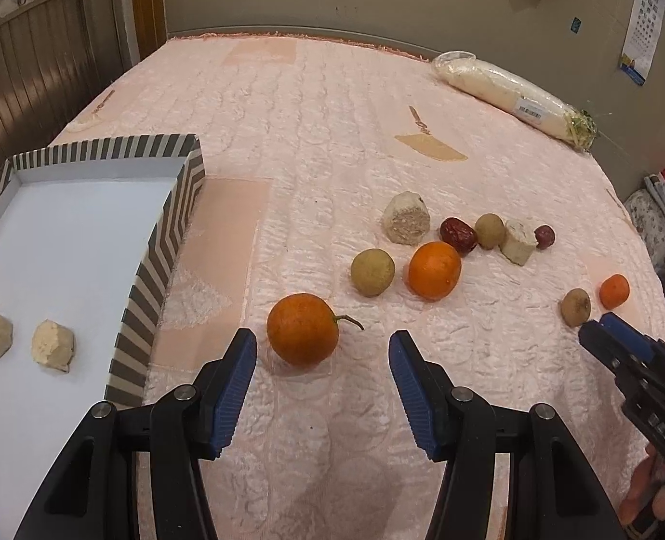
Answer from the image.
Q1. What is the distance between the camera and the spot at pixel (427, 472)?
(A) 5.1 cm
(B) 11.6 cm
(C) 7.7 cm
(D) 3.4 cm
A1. B

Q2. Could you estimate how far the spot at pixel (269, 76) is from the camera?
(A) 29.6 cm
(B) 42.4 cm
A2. A

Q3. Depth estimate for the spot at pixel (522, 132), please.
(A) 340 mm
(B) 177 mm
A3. A

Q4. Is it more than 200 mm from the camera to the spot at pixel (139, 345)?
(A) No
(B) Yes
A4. A

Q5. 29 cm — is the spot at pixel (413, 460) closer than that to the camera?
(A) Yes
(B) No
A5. A

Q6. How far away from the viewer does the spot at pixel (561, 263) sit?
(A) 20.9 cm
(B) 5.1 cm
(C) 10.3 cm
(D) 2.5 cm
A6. A

